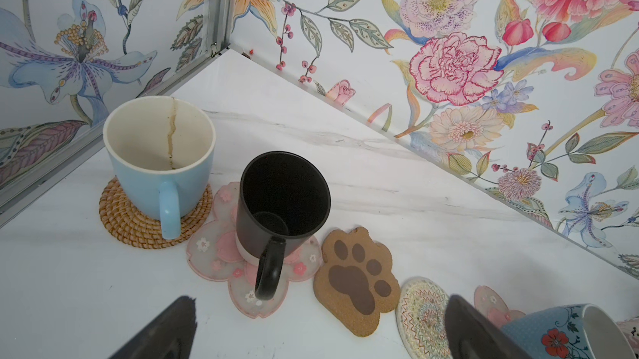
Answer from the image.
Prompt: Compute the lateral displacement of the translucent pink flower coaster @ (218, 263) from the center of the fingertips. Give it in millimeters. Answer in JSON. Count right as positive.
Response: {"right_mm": -108}

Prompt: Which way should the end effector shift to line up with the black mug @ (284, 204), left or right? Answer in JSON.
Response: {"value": "left"}

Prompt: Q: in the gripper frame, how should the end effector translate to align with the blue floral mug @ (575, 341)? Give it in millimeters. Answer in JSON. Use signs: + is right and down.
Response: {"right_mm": 259, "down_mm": 177}

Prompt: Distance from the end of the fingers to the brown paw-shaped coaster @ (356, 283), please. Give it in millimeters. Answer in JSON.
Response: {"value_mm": 251}

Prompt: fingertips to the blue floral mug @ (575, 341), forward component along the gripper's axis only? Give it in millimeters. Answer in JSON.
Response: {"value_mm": 93}

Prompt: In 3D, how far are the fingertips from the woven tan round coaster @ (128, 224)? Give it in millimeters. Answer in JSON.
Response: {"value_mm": 262}

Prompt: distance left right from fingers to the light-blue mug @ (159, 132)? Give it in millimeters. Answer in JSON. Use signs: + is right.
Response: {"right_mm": -162}

